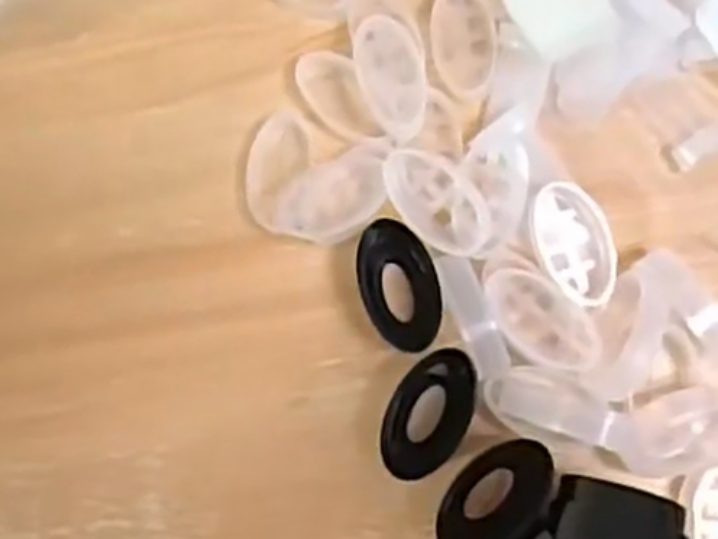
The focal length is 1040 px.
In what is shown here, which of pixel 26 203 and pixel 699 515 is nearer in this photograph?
pixel 699 515

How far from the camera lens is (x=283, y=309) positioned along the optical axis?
28.2 cm

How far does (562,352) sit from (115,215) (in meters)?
0.13

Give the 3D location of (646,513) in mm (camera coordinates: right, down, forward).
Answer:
(71, 61, 264)

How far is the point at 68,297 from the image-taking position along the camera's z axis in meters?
0.29

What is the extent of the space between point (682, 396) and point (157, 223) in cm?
14.9

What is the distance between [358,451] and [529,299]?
0.06 meters

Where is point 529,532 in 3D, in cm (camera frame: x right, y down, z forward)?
(4.1, 6.4, 25.8)

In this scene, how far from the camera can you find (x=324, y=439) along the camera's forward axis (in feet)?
0.91

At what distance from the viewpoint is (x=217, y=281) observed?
28.6cm

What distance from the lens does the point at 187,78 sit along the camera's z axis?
0.964 feet

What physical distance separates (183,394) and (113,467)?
2.7 cm

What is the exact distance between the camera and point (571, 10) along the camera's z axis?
0.27 m

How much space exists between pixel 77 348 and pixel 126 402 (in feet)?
0.07

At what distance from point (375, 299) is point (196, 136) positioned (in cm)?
6.9

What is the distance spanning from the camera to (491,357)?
0.27 m

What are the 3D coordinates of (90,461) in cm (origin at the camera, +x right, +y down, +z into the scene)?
(-7.3, 5.2, 28.1)

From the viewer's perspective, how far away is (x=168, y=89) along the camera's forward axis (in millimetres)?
294

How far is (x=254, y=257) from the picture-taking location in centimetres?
28.6
